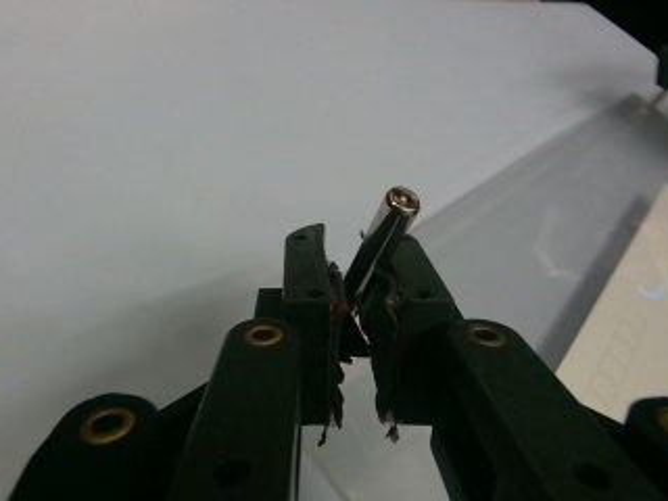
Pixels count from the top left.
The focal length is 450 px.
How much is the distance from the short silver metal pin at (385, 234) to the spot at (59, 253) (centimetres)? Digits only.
10.3
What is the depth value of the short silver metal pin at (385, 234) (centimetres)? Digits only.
8.4
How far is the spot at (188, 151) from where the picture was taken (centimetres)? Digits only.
17.2
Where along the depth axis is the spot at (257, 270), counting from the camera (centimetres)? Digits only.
15.2
